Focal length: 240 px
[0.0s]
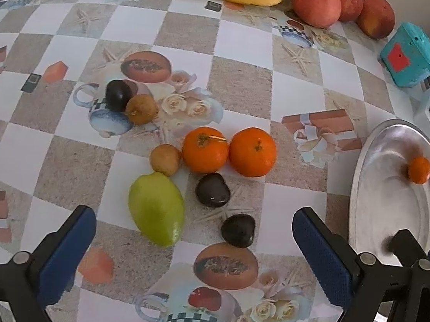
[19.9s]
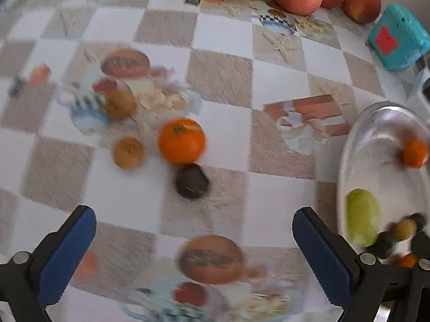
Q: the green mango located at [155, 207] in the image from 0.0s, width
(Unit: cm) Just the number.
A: 3.8
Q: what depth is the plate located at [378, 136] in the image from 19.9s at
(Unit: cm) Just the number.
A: 21.1
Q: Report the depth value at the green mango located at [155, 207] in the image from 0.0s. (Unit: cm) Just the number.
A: 15.0
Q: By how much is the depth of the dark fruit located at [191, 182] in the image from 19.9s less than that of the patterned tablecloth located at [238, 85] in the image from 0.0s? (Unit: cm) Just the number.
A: 6.2
